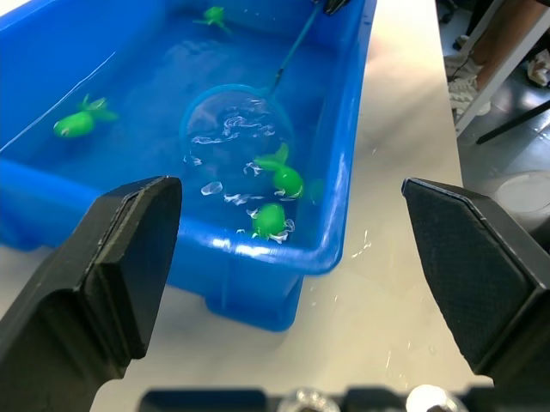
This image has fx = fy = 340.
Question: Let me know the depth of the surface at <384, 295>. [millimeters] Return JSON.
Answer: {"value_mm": 210}

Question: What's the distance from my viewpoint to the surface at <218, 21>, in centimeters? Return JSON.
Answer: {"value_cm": 31.7}

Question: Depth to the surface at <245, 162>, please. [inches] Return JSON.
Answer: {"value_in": 8.7}

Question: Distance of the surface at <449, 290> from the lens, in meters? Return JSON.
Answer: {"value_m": 0.077}

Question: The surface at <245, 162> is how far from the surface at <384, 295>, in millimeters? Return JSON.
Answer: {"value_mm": 122}

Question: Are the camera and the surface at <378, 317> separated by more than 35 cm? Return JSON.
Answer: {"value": false}

